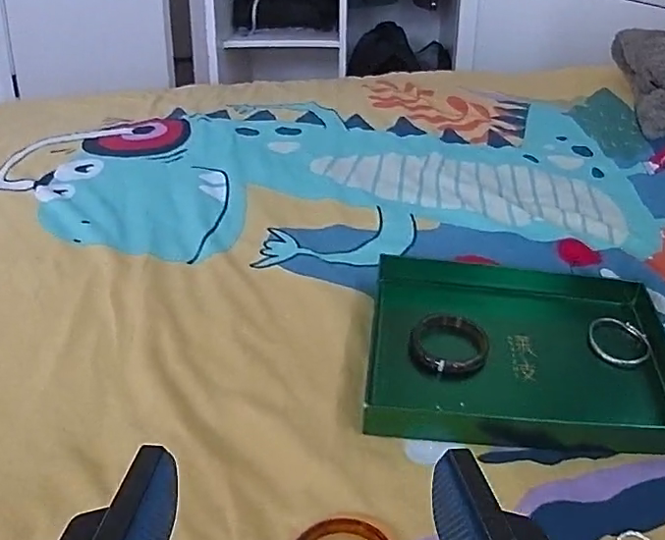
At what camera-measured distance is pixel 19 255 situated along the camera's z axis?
2.249 feet

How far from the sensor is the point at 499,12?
155.6cm

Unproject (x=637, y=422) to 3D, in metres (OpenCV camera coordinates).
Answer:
(0.277, 0.134, 0.487)

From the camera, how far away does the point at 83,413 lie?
0.484 metres

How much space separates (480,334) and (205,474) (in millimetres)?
287

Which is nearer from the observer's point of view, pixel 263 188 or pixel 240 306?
pixel 240 306

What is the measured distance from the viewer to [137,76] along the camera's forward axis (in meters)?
2.116

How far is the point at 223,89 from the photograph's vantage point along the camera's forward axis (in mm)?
1284

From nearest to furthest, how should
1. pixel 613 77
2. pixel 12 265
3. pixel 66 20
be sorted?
pixel 12 265 → pixel 613 77 → pixel 66 20

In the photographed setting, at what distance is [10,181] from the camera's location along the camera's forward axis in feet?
2.865

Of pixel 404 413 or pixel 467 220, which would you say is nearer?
pixel 404 413

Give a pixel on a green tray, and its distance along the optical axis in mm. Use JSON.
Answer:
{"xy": [527, 423], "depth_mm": 452}

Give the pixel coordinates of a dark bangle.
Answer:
(449, 347)

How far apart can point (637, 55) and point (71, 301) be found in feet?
3.577

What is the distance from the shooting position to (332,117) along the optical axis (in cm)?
106.7

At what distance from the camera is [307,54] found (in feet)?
6.002

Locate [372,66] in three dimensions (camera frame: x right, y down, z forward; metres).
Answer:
(0.133, -0.655, 1.868)

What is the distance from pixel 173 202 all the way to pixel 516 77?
93.2cm

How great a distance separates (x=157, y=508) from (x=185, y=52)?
2.235 meters

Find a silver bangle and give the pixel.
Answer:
(618, 342)
